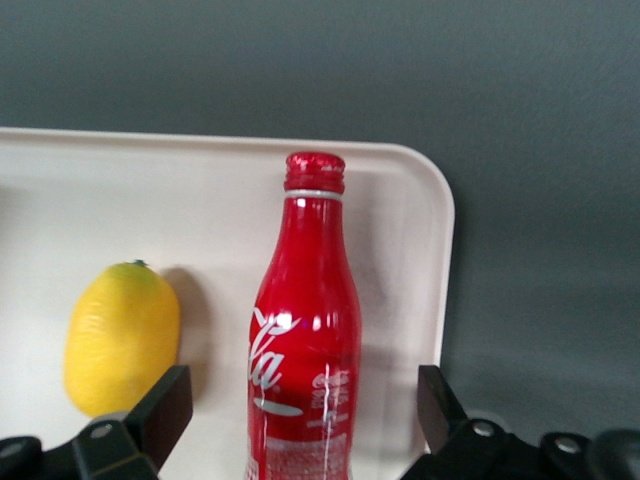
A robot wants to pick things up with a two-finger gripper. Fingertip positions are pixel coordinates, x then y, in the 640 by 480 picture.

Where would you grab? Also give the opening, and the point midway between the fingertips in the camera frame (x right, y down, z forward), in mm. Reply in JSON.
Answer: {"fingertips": [[123, 410], [145, 251]], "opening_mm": 86, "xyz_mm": [-102, 49, 206]}

